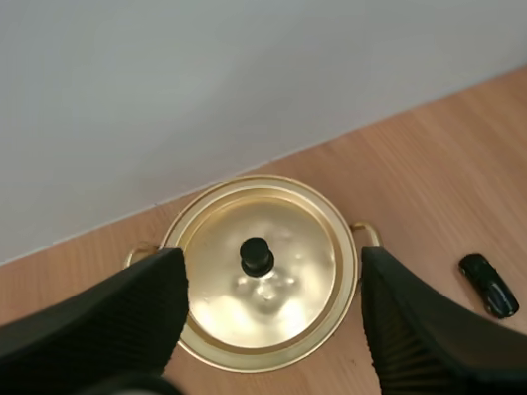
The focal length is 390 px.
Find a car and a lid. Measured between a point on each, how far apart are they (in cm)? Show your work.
Car: at (488, 284), depth ≈ 37.5 cm
Lid: at (288, 296), depth ≈ 31.0 cm
Difference in the image plane ≈ 19.1 cm
Depth difference = 37.5 − 31.0 = 6.5 cm
Distance = √(difference in the image plane² + depth difference²) = √(19.1² + 6.5²) = 20.2 cm
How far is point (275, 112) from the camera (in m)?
0.40
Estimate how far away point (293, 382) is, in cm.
34.2
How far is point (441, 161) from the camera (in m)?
0.48
